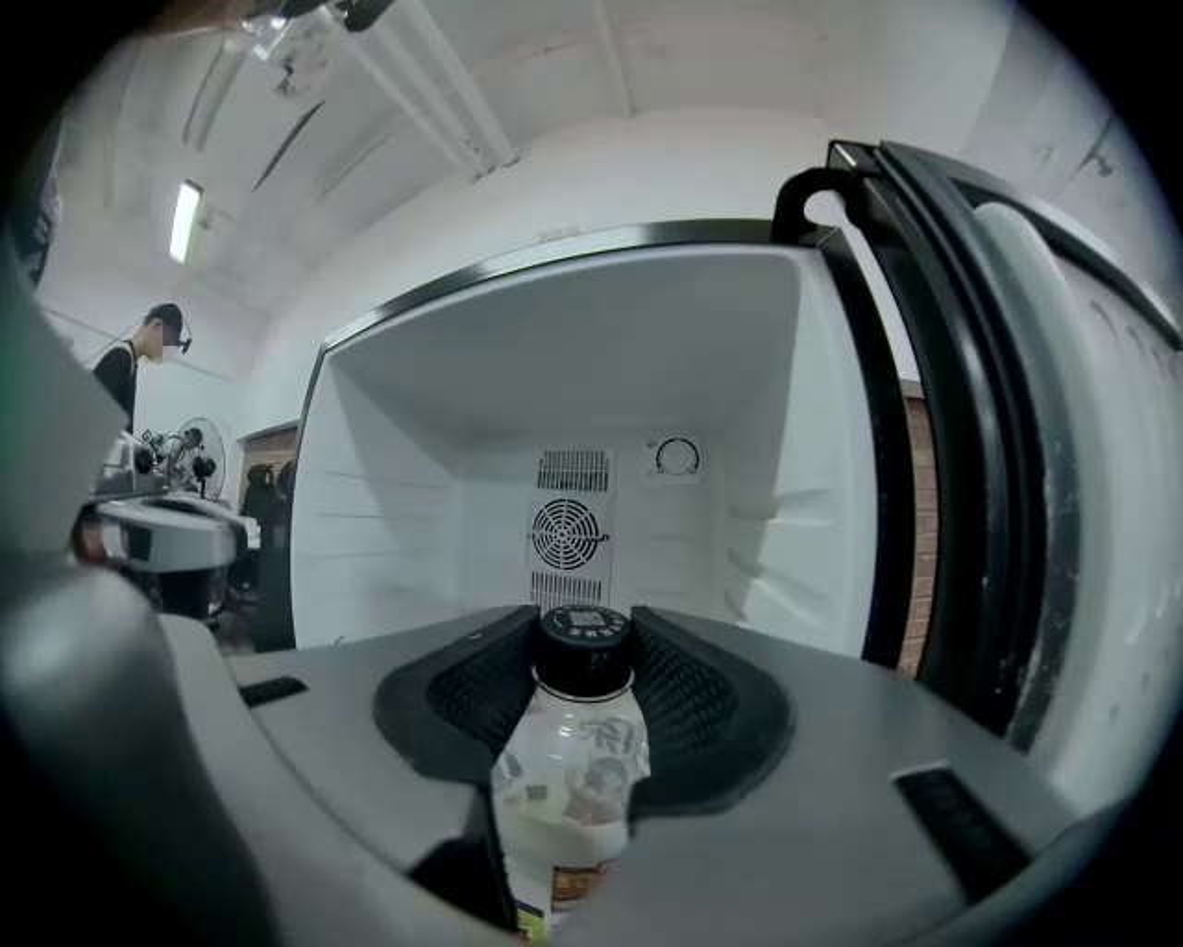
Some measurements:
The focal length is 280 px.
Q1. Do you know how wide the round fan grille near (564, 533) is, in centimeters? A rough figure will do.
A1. 8 centimeters

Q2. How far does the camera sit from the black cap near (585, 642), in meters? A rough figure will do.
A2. 0.08 meters

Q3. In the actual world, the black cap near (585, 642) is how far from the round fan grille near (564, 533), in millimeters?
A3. 233 millimeters

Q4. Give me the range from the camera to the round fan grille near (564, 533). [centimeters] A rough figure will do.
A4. 32 centimeters

